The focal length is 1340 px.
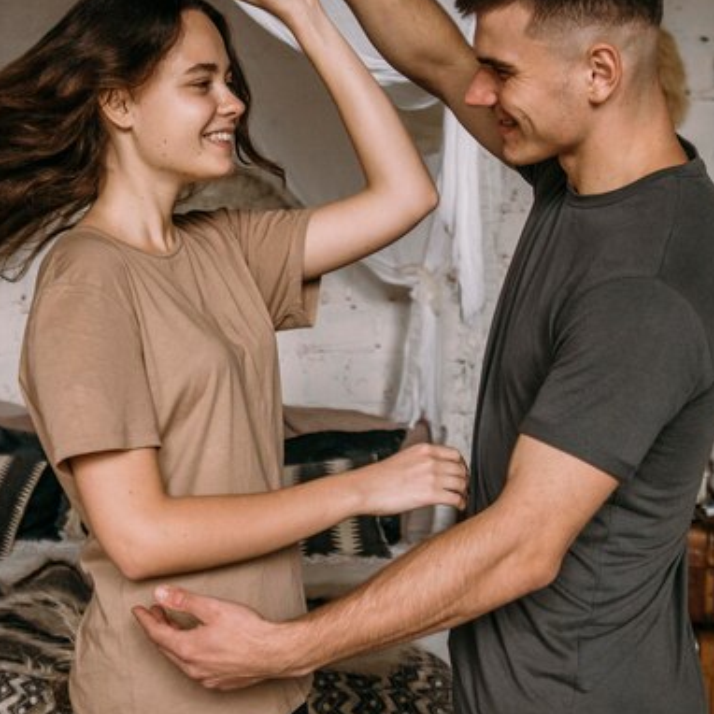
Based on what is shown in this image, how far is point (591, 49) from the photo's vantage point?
61.2 inches

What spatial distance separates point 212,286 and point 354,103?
32 cm

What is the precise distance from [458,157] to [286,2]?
152cm

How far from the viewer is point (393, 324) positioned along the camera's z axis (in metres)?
4.75

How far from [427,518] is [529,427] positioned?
297 cm

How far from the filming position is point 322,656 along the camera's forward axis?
148 cm

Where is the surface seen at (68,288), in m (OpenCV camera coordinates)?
(-0.33, -0.08, 1.52)

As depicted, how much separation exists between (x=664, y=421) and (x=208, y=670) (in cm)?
56

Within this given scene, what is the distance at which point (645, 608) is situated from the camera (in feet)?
5.20

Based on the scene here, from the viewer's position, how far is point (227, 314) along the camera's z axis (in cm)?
170

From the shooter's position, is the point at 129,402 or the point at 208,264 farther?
the point at 208,264

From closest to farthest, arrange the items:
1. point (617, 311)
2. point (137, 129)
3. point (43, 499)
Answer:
point (617, 311), point (137, 129), point (43, 499)

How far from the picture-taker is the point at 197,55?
1.70m

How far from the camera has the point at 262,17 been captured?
304 centimetres

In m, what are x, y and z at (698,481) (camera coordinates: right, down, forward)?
(0.41, 0.15, 1.60)

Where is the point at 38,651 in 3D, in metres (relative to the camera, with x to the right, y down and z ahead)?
(-0.74, 0.69, 3.09)

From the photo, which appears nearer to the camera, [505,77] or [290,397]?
[505,77]

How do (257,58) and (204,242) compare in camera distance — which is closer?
(204,242)

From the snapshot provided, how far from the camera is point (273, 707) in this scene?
5.32ft

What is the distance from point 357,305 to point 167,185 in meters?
3.03

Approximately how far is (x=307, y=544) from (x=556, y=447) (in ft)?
8.45

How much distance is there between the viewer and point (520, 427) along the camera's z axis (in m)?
1.49

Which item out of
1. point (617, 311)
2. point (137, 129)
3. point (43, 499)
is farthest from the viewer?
point (43, 499)
